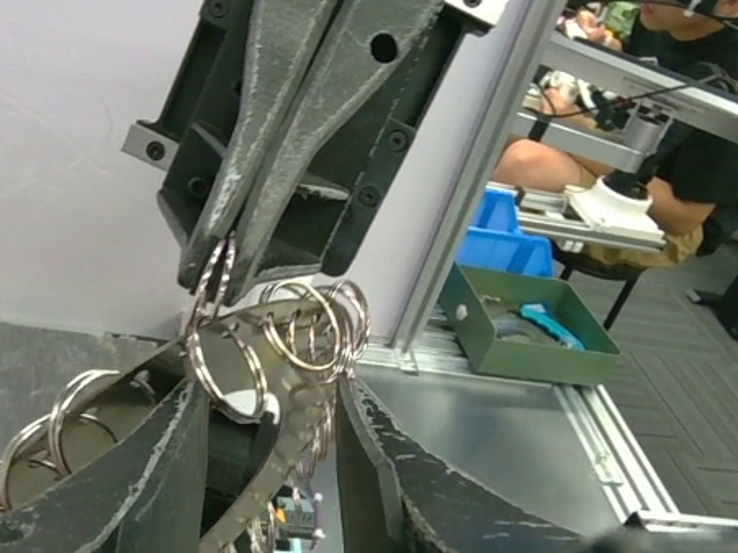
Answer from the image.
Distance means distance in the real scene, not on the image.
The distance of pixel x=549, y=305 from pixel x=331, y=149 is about 38.3 in.
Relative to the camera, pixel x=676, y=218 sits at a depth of 58.8 in.
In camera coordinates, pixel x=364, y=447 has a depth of 4.0 in.
